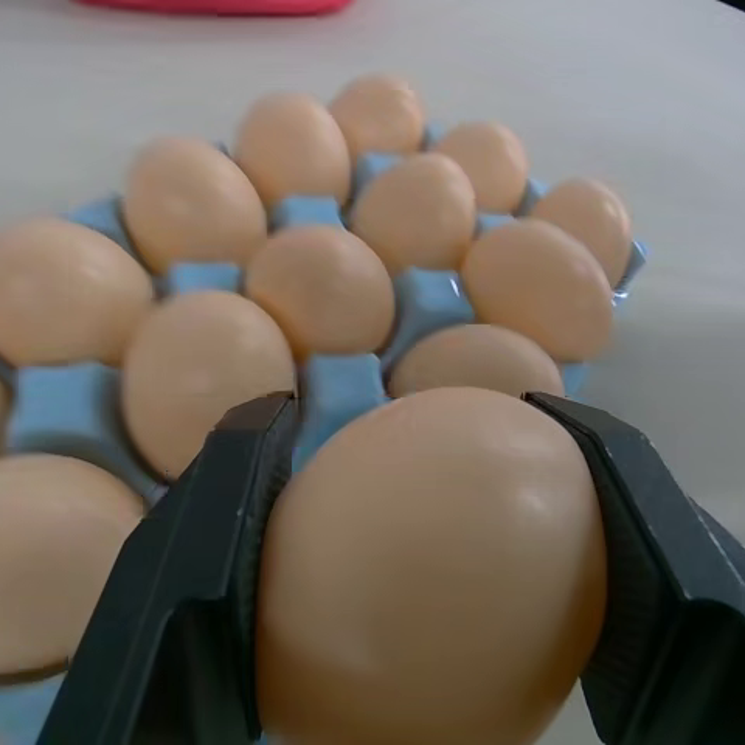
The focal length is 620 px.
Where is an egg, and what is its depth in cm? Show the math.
Pixel: (433, 573)
Endpoints: (261, 566), (604, 566)
Size in the image = 604 - 261 = 343 px
Actual size ≈ 3.9 cm
Depth = focal length · actual size / size in the image = 620 · 3.9 / 343 = 7.0 cm
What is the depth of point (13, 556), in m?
0.101
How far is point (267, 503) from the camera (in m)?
0.075
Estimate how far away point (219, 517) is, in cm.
6.5
